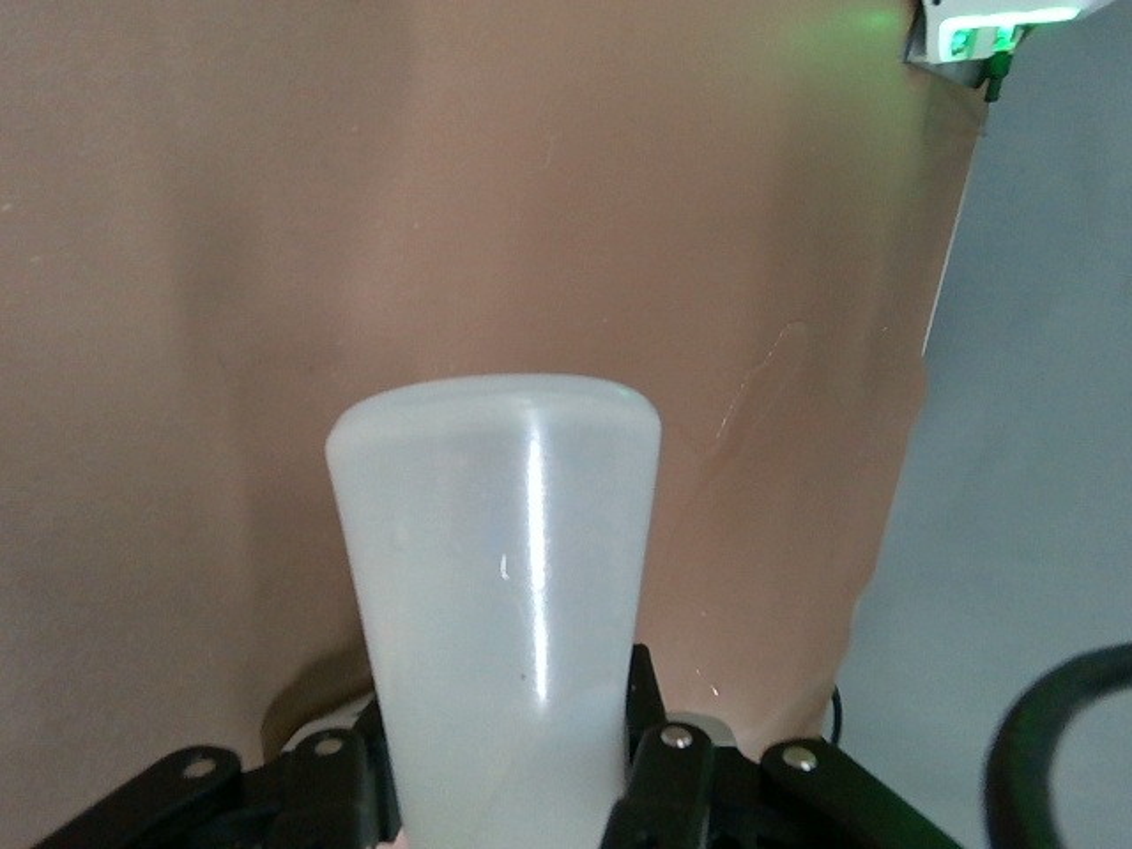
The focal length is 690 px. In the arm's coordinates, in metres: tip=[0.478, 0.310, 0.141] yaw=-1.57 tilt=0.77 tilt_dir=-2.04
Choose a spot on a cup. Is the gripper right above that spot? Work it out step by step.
Cup: pixel (492, 494)
Where the gripper would land: (293, 466)
Error right in the image ≈ -0.019 m, ignoring height (the point only appears right of the landing spot because of the viewpoint)
Error up in the image ≈ 0.067 m, ignoring height (the point only appears below the landing spot because of the viewpoint)
Image right, in the arm's axes = (cos(yaw), sin(yaw)) = (cos(-1.57), sin(-1.57)) = (0.001, -1.000)
Image up, in the arm's axes = (-sin(yaw), cos(yaw)) = (1.000, 0.001)
Move = error right × image right + error up × image up = -0.019 × (0.001, -1.000) + 0.067 × (1.000, 0.001) = (0.067, 0.019) m
Goal = tip + move = (0.478, 0.310) + (0.067, 0.019) = (0.545, 0.329) m
Distance to move = √(0.067² + 0.019²) = 0.070 m
Lined up (within 0.02 m)? 0.070 ≥ 0.02, so no
